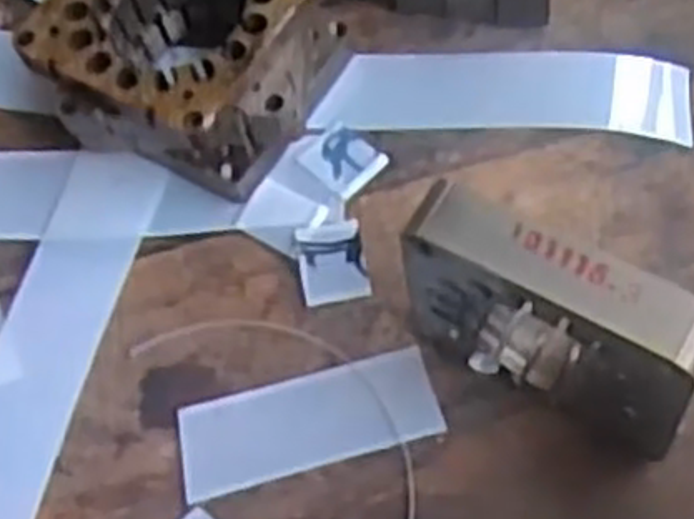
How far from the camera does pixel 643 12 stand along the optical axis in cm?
37.3

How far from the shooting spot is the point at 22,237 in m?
0.362

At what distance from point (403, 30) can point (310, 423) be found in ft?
0.432

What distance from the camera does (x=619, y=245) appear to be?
34.0cm

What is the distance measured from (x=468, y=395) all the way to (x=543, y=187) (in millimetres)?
69

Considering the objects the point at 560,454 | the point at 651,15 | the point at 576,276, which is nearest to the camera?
the point at 576,276

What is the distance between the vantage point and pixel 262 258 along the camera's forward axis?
0.352 metres

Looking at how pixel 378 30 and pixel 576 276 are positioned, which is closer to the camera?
pixel 576 276

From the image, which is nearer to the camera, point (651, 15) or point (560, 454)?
point (560, 454)

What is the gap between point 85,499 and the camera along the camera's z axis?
0.332 meters

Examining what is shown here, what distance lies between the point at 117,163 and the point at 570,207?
0.138 m

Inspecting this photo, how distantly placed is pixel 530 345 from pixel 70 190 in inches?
5.82

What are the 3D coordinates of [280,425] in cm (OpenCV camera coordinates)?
(-1.8, 4.5, 33.0)

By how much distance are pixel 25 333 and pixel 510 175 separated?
0.476 feet

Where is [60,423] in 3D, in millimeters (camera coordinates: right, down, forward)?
(-75, 43, 330)

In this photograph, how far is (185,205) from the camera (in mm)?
361

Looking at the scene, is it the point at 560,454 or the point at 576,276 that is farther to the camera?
the point at 560,454

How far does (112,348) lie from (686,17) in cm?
20.5

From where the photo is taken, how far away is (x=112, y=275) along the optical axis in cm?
35.1

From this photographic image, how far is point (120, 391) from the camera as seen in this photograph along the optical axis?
0.342 meters

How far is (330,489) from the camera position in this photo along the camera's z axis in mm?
323

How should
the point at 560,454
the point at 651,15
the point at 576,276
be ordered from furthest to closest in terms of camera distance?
the point at 651,15 > the point at 560,454 > the point at 576,276

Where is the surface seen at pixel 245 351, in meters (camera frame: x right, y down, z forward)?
(-0.028, 0.026, 0.341)
